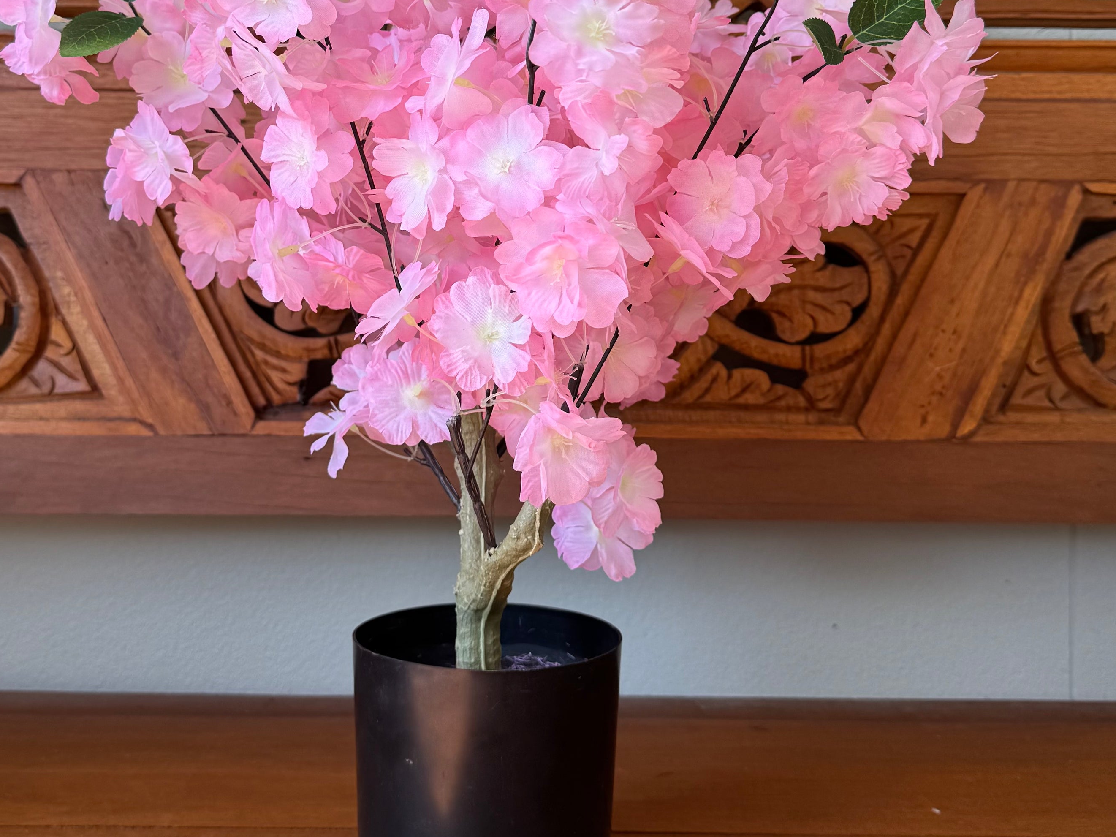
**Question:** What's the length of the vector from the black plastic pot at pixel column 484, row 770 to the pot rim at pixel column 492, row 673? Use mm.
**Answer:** 46

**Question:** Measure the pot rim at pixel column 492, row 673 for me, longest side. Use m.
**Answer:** 0.127

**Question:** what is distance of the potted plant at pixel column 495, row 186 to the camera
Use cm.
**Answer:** 77.4

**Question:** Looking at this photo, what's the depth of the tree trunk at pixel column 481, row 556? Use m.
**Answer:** 0.894

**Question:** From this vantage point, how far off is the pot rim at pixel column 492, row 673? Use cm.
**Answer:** 87.6

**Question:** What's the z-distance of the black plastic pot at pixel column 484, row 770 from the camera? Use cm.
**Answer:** 87.4

